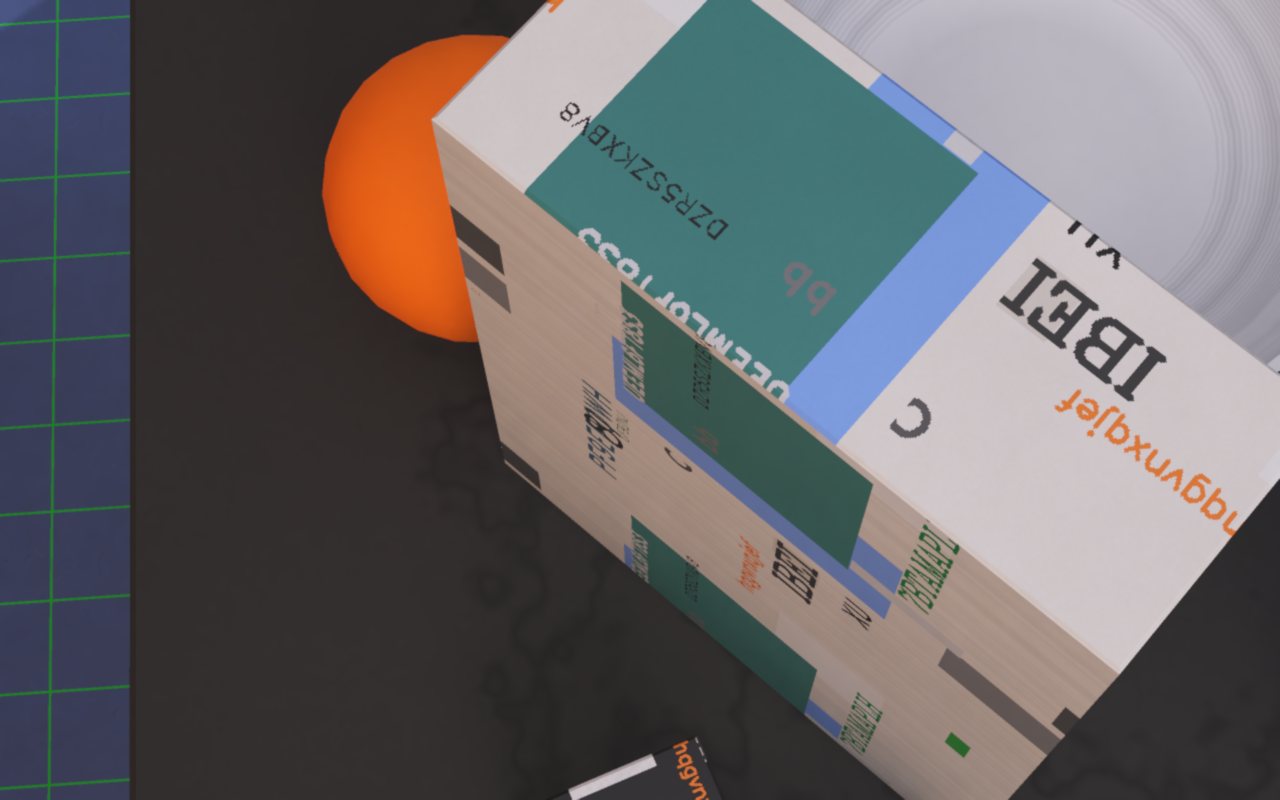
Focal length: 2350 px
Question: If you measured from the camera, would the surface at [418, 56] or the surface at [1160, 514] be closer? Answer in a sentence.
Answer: The surface at [1160, 514] is closer.

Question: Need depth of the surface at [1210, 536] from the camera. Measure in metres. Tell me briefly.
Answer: Maybe 0.381 meters.

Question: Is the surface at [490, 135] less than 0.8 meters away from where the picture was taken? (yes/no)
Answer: Yes.

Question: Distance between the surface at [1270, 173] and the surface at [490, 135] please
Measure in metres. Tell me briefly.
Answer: 0.281 meters or so.

